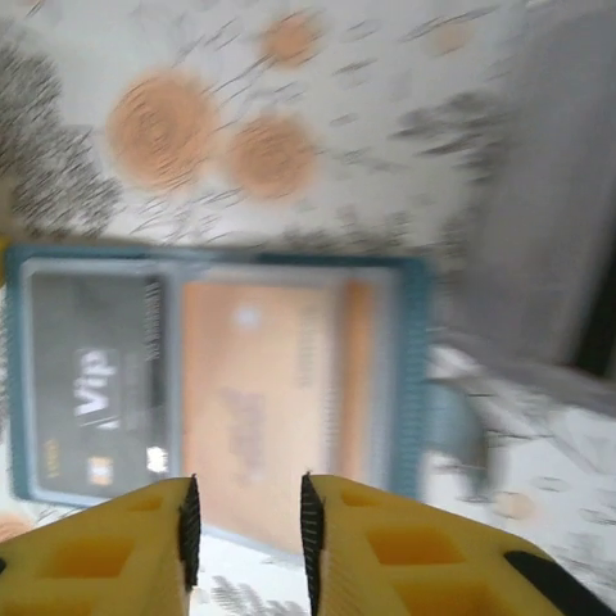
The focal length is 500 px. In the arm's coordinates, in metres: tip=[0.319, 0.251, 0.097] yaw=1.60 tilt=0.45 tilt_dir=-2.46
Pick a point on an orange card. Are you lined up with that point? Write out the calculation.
Orange card: pixel (273, 385)
Spot straight below the gripper: (311, 399)
Gap right in the picture ≈ -0.013 m
Gap up in the picture ≈ 0.003 m
Picture right, in the arm's axes = (cos(yaw), sin(yaw)) = (cos(1.60), sin(1.60)) = (-0.029, 1.000)
Picture up, in the arm's axes = (-sin(yaw), cos(yaw)) = (-1.000, -0.029)
Move = gap right · picture right + gap up · picture up = -0.013 · (-0.029, 1.000) + 0.003 · (-1.000, -0.029) = (-0.003, -0.013) m
New position = tip + move = (0.319, 0.251) + (-0.003, -0.013) = (0.316, 0.238) m
Length of the move = √((-0.003)² + (-0.013)²) = 0.013 m
Lined up (within 0.02 m)? 0.013 < 0.02, so yes
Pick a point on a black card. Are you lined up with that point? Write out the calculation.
Black card: pixel (95, 385)
Spot straight below the gripper: (311, 399)
Gap right in the picture ≈ -0.082 m
Gap up in the picture ≈ -0.001 m
Picture right, in the arm's axes = (cos(yaw), sin(yaw)) = (cos(1.60), sin(1.60)) = (-0.029, 1.000)
Picture up, in the arm's axes = (-sin(yaw), cos(yaw)) = (-1.000, -0.029)
Move = gap right · picture right + gap up · picture up = -0.082 · (-0.029, 1.000) + (-0.001) · (-1.000, -0.029) = (0.003, -0.082) m
New position = tip + move = (0.319, 0.251) + (0.003, -0.082) = (0.322, 0.169) m
Length of the move = √(0.003² + (-0.082)²) = 0.082 m
Lined up (within 0.02 m)? 0.082 ≥ 0.02, so no
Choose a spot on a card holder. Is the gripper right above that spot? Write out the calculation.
Card holder: pixel (216, 385)
Spot straight below the gripper: (311, 399)
Gap right in the picture ≈ -0.033 m
Gap up in the picture ≈ 0.002 m
Picture right, in the arm's axes = (cos(yaw), sin(yaw)) = (cos(1.60), sin(1.60)) = (-0.029, 1.000)
Picture up, in the arm's axes = (-sin(yaw), cos(yaw)) = (-1.000, -0.029)
Move = gap right · picture right + gap up · picture up = -0.033 · (-0.029, 1.000) + 0.002 · (-1.000, -0.029) = (-0.001, -0.033) m
New position = tip + move = (0.319, 0.251) + (-0.001, -0.033) = (0.318, 0.218) m
Length of the move = √((-0.001)² + (-0.033)²) = 0.033 m
Lined up (within 0.02 m)? 0.033 ≥ 0.02, so no
